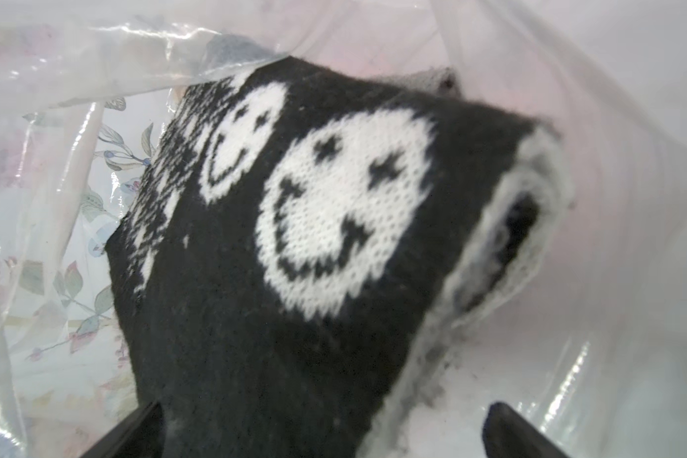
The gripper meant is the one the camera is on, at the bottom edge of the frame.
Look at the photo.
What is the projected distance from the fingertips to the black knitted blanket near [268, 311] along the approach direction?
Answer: Roughly 23 mm.
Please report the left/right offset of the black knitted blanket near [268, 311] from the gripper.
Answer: Left 18 mm.
